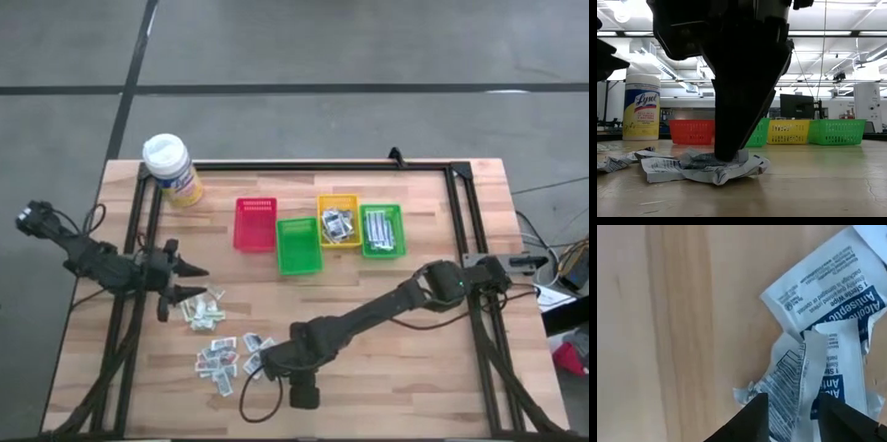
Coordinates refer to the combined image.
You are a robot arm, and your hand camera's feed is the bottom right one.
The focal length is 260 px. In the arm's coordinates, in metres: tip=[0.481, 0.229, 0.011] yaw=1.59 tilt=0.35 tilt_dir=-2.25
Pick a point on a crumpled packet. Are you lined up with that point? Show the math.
Crumpled packet: pixel (834, 383)
Where the gripper would land: (798, 406)
Offset right in the image ≈ 0.014 m
Offset up in the image ≈ 0.011 m
Image right, in the arm's axes = (cos(yaw), sin(yaw)) = (cos(1.59), sin(1.59)) = (-0.019, 1.000)
Image up, in the arm's axes = (-sin(yaw), cos(yaw)) = (-1.000, -0.019)
Move = offset right · image right + offset up · image up = 0.014 · (-0.019, 1.000) + 0.011 · (-1.000, -0.019) = (-0.011, 0.014) m
Goal = tip + move = (0.481, 0.229) + (-0.011, 0.014) = (0.470, 0.243) m
Distance to move = √((-0.011)² + 0.014²) = 0.018 m
Lined up (within 0.02 m)? 0.018 < 0.02, so yes
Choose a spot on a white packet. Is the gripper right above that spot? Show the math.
White packet: pixel (839, 290)
Where the gripper would land: (798, 406)
Offset right in the image ≈ 0.015 m
Offset up in the image ≈ 0.049 m
Image right, in the arm's axes = (cos(yaw), sin(yaw)) = (cos(1.59), sin(1.59)) = (-0.019, 1.000)
Image up, in the arm's axes = (-sin(yaw), cos(yaw)) = (-1.000, -0.019)
Move = offset right · image right + offset up · image up = 0.015 · (-0.019, 1.000) + 0.049 · (-1.000, -0.019) = (-0.049, 0.014) m
Goal = tip + move = (0.481, 0.229) + (-0.049, 0.014) = (0.432, 0.243) m
Distance to move = √((-0.049)² + 0.014²) = 0.051 m
Lined up (within 0.02 m)? 0.051 ≥ 0.02, so no
